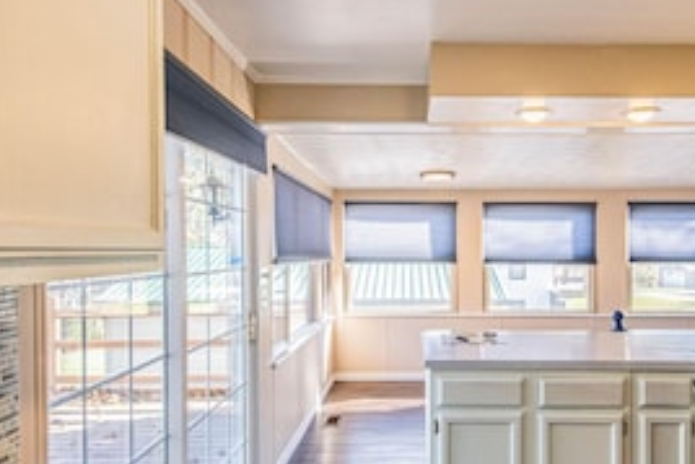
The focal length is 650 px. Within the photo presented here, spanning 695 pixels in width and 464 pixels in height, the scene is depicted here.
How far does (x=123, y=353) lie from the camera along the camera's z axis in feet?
7.17

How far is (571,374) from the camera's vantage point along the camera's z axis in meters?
2.84

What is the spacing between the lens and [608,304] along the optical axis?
659 cm

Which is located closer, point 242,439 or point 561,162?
point 242,439

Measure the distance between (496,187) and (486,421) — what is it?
411 cm

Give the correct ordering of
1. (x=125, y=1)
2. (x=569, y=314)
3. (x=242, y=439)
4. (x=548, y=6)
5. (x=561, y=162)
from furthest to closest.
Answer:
(x=569, y=314), (x=561, y=162), (x=242, y=439), (x=548, y=6), (x=125, y=1)

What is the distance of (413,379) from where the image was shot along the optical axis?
6845mm

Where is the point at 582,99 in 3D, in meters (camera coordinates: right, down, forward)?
(1.10, -0.61, 2.91)

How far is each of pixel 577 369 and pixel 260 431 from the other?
5.84ft

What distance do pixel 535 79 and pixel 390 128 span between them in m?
1.09

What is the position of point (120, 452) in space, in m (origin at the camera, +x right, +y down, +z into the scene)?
(-0.70, 0.70, 2.16)

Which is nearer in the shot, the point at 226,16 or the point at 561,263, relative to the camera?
the point at 226,16

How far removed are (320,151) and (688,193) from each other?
4.08m

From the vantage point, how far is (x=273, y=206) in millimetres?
4093

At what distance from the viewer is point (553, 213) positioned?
669 cm

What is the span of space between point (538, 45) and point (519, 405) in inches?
64.4

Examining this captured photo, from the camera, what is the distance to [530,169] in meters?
5.59

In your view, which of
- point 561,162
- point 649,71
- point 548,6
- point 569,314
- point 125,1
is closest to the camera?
point 125,1

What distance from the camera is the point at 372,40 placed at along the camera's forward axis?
2.91 metres

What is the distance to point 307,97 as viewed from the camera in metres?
3.62

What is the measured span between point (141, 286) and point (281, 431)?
2.18 metres

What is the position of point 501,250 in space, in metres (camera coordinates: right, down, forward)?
(1.68, 0.19, 6.77)

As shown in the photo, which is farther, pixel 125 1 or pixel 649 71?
pixel 649 71
